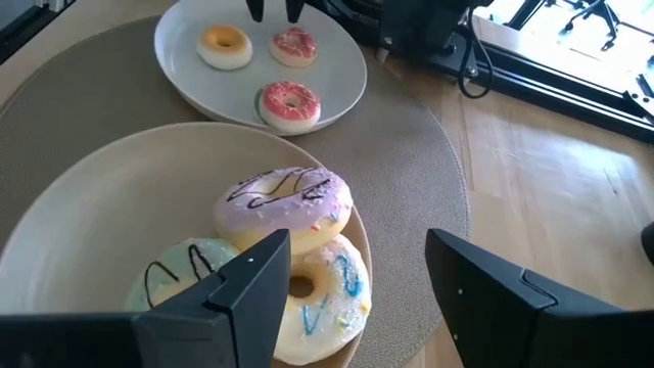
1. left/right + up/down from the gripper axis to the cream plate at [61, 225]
16.7 cm left / 3.2 cm down
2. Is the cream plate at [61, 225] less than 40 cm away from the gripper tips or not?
yes
